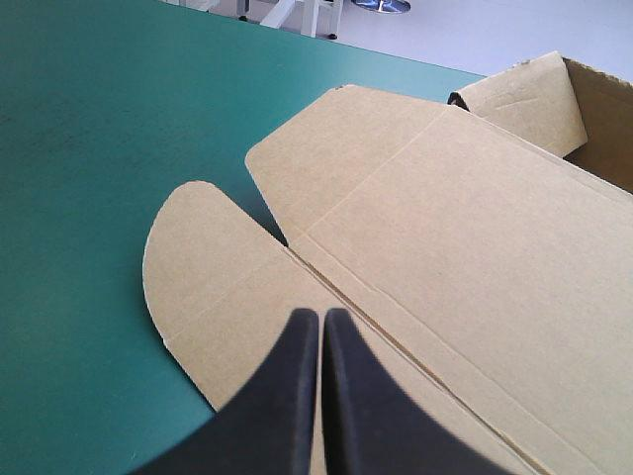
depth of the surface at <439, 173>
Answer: Roughly 35.8 cm.
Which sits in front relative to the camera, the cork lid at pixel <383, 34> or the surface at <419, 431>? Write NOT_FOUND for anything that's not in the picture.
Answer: NOT_FOUND
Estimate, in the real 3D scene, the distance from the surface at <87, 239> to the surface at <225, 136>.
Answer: Around 18.1 cm.
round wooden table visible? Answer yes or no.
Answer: no
